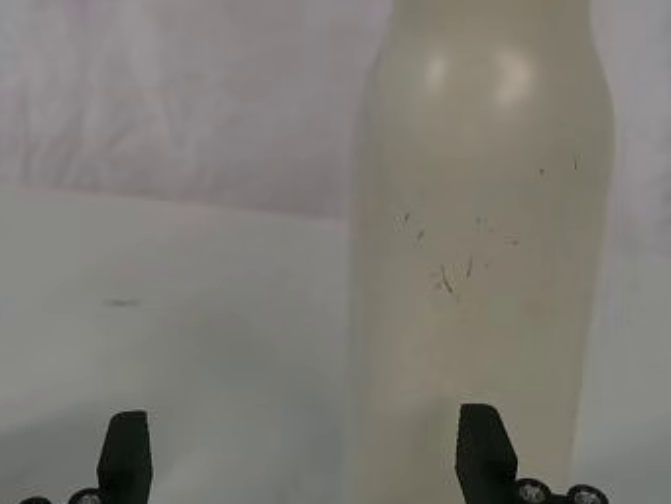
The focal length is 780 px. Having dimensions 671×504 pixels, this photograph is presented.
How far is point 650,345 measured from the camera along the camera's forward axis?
16.50 inches

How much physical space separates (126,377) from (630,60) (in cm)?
40.2

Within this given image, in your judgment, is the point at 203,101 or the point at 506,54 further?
the point at 203,101

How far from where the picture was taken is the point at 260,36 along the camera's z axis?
0.596 meters

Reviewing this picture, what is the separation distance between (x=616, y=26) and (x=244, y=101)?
28.2cm

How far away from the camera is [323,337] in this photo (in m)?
0.420

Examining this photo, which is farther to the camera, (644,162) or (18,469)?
(644,162)

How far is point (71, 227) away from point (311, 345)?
0.240 m

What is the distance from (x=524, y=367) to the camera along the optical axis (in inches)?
8.17

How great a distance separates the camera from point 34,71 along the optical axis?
2.154ft

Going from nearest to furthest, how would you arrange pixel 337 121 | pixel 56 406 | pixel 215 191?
pixel 56 406
pixel 337 121
pixel 215 191

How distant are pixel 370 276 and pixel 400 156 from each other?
0.037 metres

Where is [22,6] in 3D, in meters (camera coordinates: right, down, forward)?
(-0.271, -0.212, 0.635)

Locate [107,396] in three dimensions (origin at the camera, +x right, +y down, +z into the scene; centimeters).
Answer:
(-10.8, 6.8, 36.5)

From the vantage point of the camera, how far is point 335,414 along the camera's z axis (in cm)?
35.9

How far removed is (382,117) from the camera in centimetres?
19.6

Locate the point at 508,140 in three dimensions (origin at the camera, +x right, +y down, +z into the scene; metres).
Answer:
(0.040, -0.026, 0.183)

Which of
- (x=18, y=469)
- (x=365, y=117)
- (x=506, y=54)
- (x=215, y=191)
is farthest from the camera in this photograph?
(x=215, y=191)

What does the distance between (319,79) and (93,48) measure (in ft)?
0.657

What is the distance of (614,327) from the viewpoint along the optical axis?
0.437m

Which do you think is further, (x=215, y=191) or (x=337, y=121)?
(x=215, y=191)

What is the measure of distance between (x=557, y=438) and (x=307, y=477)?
4.89 inches

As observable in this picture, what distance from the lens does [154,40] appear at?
618mm
